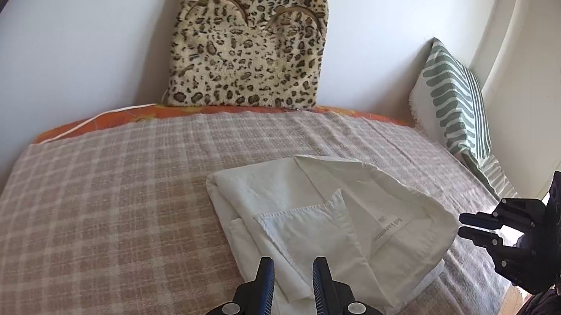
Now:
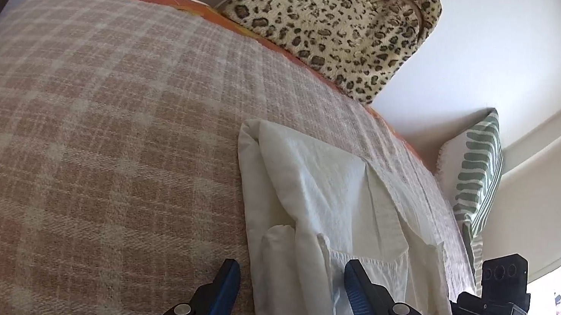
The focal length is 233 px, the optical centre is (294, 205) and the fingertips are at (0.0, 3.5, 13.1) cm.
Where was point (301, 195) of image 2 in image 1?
[243, 206]
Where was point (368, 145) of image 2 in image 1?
[317, 141]
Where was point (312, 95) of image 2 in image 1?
[255, 130]
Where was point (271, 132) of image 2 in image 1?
[219, 177]
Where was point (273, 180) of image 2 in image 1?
[231, 203]
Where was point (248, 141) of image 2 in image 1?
[212, 187]
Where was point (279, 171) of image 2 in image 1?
[229, 196]
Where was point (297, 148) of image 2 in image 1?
[239, 178]
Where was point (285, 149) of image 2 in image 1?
[229, 184]
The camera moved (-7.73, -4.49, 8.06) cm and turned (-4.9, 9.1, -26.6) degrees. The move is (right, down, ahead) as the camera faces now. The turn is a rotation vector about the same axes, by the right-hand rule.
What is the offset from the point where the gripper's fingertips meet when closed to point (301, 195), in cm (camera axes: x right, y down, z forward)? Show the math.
Same point in image 1: (243, 206)
Lens distortion: small
Corrected for the turn = (243, 206) rotated by (4.9, -9.1, 26.6) degrees = (213, 153)
Parallax in x = 213 - 301 = -88 px
Pixels from centre = 213 - 294 = -81 px
Depth = (focal length * move right - pixels from centre * move ahead) / parallax = (233 * (-7.73) - (-81) * 8.06) / (-88) = (-1801.09 - (-652.86)) / (-88) = -1148.23 / (-88) = 13.0 cm
Right of the camera = (x - centre x) * depth / focal length = (301 - 294) * 13.0 / 233 = 0.4 cm
Down from the camera = (y - centre y) * depth / focal length = (195 - 205) * 13.0 / 233 = -0.6 cm
Offset = (right, down, depth) - fingertips = (0.4, -0.6, 13.0) - (0.0, 3.5, 13.1) = (0.4, -4.1, -0.1) cm
Between the fingers? no
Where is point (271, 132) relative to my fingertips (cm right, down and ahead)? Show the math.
Same point in image 1: (219, 177)
Lens distortion: small
Corrected for the turn = (219, 177) rotated by (4.9, -9.1, 26.6) degrees = (203, 113)
Parallax in x = 203 - 271 = -68 px
Pixels from centre = 203 - 294 = -91 px
Depth = (focal length * move right - pixels from centre * move ahead) / parallax = (233 * (-7.73) - (-91) * 8.06) / (-68) = (-1801.09 - (-733.46)) / (-68) = -1067.63 / (-68) = 15.7 cm
Right of the camera: about -1.6 cm
Down from the camera: about -5.1 cm
Offset = (right, down, depth) - fingertips = (-1.6, -5.1, 15.7) - (0.0, 3.5, 13.1) = (-1.6, -8.6, 2.6) cm
Between the fingers? no
